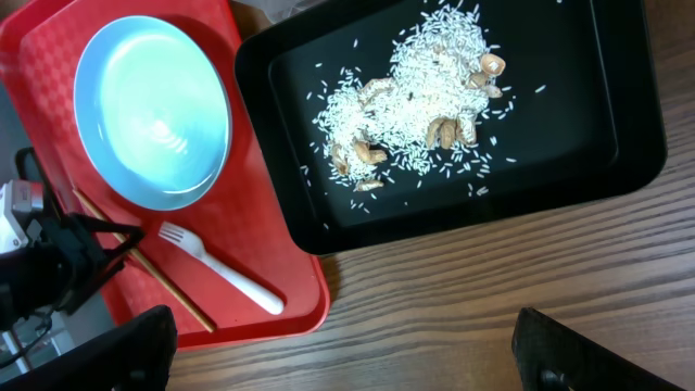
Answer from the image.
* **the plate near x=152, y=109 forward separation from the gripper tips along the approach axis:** 11.3 in
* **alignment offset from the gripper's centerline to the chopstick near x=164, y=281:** 8.3 in to the left / 7.6 in down
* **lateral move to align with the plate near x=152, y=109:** 7.8 in to the left
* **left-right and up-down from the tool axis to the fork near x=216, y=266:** 5.5 in to the left / 6.1 in down
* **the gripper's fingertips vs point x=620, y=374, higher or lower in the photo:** higher
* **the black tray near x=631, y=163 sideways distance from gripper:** 7.9 in to the right
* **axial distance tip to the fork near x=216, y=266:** 9.4 in
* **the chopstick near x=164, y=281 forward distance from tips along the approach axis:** 10.1 in
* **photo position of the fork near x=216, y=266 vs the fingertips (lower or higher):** higher
